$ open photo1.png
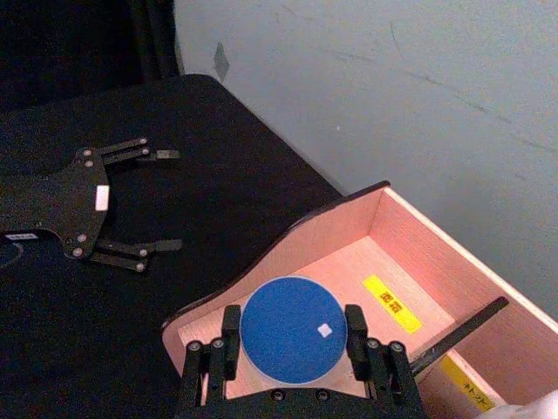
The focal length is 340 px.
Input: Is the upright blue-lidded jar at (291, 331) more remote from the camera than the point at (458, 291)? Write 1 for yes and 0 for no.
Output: 0
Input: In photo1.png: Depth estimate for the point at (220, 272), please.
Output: 0.366 m
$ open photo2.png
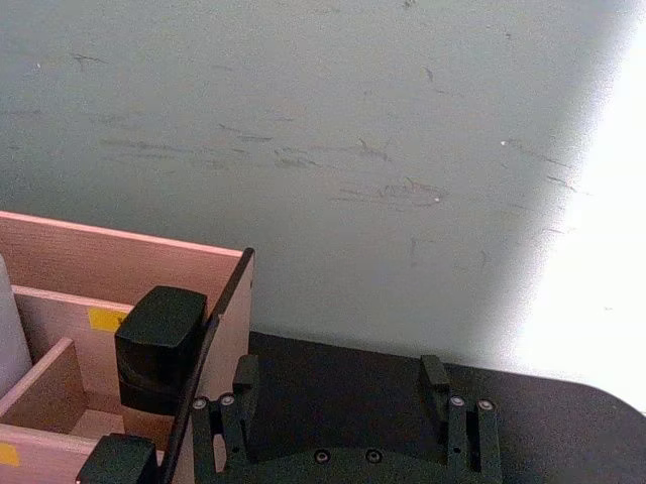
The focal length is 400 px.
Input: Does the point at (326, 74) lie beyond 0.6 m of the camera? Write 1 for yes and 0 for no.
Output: 0
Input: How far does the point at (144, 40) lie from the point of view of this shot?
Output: 0.279 m
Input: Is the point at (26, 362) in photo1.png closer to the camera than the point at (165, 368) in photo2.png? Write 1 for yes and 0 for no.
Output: 0
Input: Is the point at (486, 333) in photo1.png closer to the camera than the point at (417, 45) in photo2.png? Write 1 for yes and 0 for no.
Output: 1
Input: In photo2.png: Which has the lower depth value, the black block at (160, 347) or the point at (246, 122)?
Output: The black block at (160, 347)
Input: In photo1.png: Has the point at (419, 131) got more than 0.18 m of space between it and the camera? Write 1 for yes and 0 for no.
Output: 1
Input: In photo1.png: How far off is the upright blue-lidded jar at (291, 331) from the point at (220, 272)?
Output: 0.223 m
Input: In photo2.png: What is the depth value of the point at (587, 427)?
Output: 0.329 m
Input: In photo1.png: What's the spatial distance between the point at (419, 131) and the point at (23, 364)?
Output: 0.409 m
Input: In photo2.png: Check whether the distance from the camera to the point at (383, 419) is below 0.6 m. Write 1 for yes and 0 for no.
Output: 1
